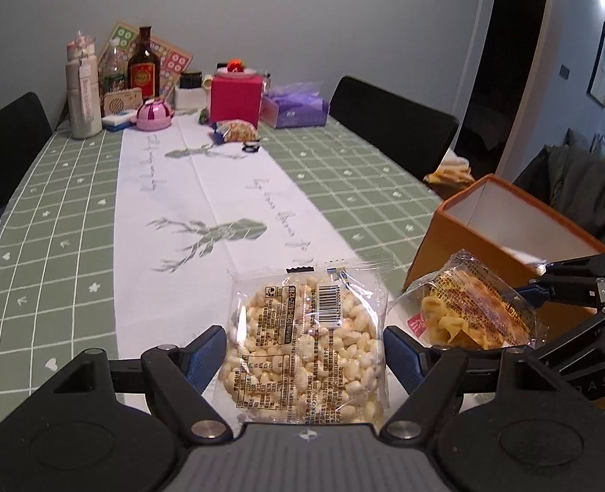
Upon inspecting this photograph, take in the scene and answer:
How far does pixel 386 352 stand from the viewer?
0.127 metres

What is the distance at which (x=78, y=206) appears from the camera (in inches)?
16.96

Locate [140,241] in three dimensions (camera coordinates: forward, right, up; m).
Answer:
(0.386, -0.204, 0.006)

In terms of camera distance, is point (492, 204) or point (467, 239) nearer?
point (467, 239)

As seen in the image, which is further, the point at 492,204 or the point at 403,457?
the point at 492,204

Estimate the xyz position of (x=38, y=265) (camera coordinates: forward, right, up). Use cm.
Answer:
(32.2, -33.2, -2.2)

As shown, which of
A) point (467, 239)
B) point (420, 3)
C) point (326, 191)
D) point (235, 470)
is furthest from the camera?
point (420, 3)

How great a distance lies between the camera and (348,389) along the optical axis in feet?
0.398

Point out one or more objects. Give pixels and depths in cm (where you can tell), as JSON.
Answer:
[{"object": "pink box", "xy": [234, 97], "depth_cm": 69.7}, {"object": "white deer runner", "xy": [198, 204], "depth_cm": 46.9}, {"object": "small snack bag", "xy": [239, 131], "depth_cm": 66.5}, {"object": "green checked table", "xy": [60, 240], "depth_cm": 36.3}, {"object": "orange box", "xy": [498, 240]}, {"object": "purple tissue pack", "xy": [294, 104], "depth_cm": 75.9}]

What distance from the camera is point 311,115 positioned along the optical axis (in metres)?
0.798

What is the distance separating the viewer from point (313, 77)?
1042 mm

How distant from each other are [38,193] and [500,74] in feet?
9.250

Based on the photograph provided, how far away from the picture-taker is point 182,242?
397 millimetres

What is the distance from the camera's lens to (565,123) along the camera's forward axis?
6.501 ft

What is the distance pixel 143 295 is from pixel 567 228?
0.558 metres

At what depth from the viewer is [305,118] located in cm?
79.3

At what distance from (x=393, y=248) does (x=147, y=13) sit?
0.898 meters

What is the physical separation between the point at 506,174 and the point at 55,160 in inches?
104.58
